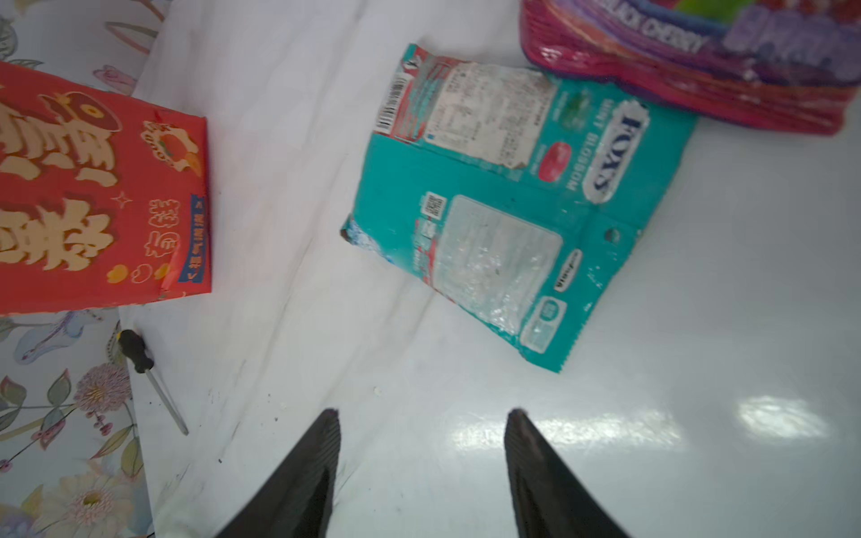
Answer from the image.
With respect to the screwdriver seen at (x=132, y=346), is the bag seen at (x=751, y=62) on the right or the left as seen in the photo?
right
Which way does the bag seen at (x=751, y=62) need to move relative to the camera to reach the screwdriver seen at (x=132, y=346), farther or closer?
farther
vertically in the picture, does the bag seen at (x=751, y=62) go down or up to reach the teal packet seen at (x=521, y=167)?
down
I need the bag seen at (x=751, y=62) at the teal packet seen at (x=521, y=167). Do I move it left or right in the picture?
left
